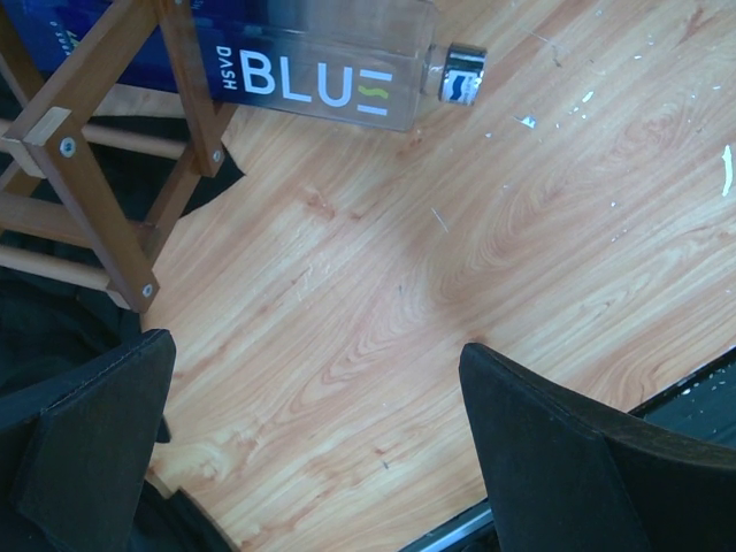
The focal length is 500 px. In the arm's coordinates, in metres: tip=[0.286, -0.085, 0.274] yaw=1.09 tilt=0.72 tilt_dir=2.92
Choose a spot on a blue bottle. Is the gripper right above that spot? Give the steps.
Blue bottle: pixel (337, 60)
Where the gripper would land: (392, 248)
Error right in the image ≈ -0.025 m
Error up in the image ≈ 0.117 m
Image right, in the arm's axes = (cos(yaw), sin(yaw)) = (cos(1.09), sin(1.09)) = (0.462, 0.887)
Image up, in the arm's axes = (-sin(yaw), cos(yaw)) = (-0.887, 0.462)
Move = error right × image right + error up × image up = -0.025 × (0.462, 0.887) + 0.117 × (-0.887, 0.462) = (-0.115, 0.032) m
Goal = tip + move = (0.286, -0.085) + (-0.115, 0.032) = (0.171, -0.053) m
Distance to move = √((-0.115)² + 0.032²) = 0.119 m
Lined up (within 0.02 m)? 0.119 ≥ 0.02, so no
